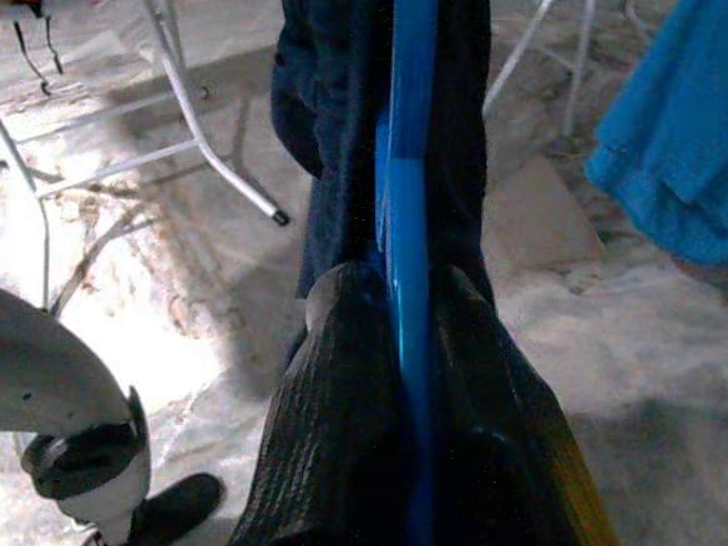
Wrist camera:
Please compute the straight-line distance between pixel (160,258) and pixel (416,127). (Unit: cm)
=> approx 101.3 cm
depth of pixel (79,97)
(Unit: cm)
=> Around 137.2 cm.
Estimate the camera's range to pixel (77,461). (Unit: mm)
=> Roughly 396 mm from the viewpoint.
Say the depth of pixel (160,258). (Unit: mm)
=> 1003 mm, roughly.
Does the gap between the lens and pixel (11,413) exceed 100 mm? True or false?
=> true
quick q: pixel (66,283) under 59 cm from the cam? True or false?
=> false
